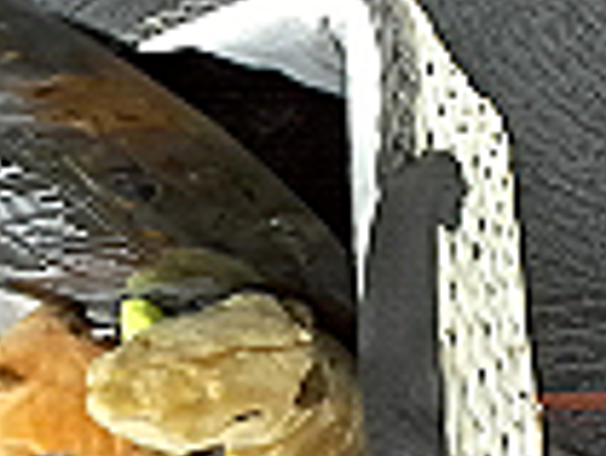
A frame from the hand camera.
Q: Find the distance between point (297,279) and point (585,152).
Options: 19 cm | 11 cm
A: 19 cm
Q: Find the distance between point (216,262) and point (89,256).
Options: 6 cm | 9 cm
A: 6 cm
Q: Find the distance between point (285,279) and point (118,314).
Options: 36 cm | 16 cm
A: 16 cm
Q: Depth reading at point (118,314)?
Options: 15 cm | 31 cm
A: 31 cm
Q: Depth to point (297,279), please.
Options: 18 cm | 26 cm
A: 18 cm
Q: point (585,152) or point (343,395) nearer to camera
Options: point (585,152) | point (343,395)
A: point (343,395)
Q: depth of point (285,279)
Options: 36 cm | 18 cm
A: 18 cm
